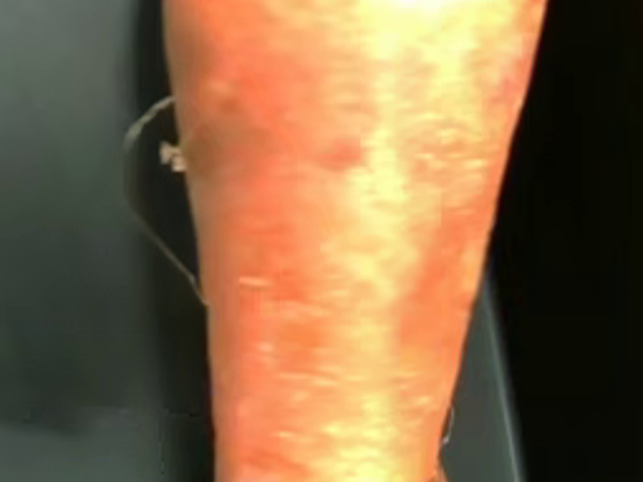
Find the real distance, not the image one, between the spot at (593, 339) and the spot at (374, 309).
Approximately 4.9 cm.

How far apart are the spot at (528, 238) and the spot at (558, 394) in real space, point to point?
Approximately 2.6 cm.

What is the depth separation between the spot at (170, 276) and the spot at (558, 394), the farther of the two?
Approximately 2.3 cm.

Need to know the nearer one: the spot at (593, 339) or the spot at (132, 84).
The spot at (132, 84).

